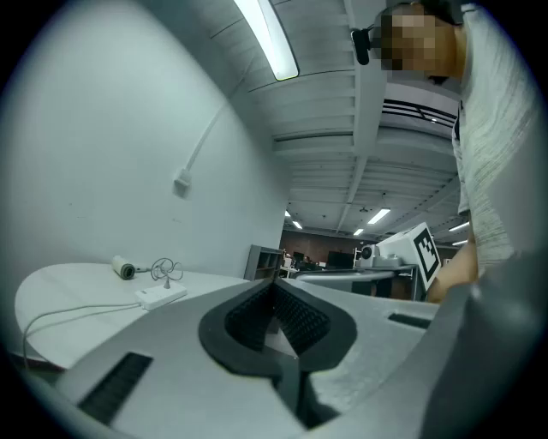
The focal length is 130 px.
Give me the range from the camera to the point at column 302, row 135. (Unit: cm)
159.1
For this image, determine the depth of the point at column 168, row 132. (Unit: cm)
55.4
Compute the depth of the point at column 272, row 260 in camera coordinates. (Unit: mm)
1812
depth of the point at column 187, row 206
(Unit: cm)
76.1
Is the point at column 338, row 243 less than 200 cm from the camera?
Nope
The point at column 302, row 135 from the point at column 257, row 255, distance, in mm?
1699
